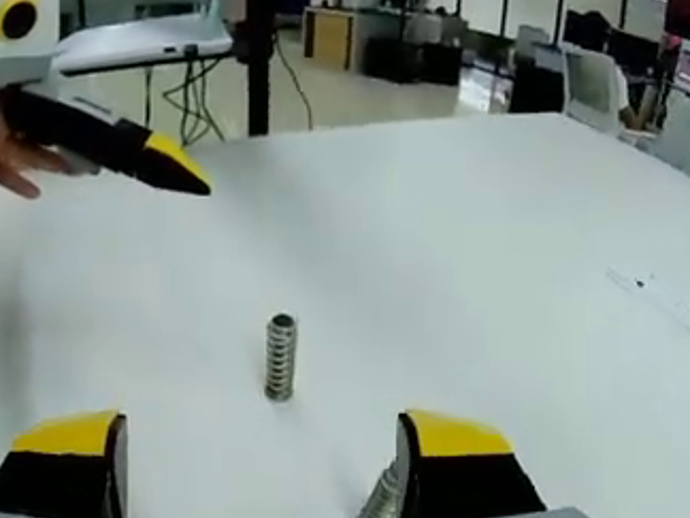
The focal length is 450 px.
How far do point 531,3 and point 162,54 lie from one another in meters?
5.844

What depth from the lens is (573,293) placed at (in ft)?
1.252

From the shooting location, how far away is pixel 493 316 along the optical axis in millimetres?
344

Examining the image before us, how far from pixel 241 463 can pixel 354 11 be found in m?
5.217

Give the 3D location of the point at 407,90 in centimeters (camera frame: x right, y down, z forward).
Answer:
(72.2, -175.4, 455.3)

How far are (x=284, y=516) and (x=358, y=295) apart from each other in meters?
0.188

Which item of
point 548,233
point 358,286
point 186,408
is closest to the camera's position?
point 186,408

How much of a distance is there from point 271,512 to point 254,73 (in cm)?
66.0

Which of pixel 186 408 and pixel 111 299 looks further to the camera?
pixel 111 299

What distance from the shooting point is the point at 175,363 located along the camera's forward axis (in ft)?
0.864

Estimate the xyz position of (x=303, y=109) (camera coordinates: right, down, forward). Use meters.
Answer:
(-0.306, -1.187, 3.460)

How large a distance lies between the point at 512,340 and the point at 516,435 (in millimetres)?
90

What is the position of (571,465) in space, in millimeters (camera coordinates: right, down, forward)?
(142, 123, 227)

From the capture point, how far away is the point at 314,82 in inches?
171.82

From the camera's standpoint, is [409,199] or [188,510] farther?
[409,199]

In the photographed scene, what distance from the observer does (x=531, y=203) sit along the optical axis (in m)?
0.543

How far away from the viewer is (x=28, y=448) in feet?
0.243

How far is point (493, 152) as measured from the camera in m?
0.692

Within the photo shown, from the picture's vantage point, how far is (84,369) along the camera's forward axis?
242 millimetres

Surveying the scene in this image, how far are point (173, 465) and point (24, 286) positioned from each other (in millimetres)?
211

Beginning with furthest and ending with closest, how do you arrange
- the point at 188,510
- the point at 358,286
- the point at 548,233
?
the point at 548,233 > the point at 358,286 > the point at 188,510

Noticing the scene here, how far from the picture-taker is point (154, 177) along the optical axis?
0.247 m
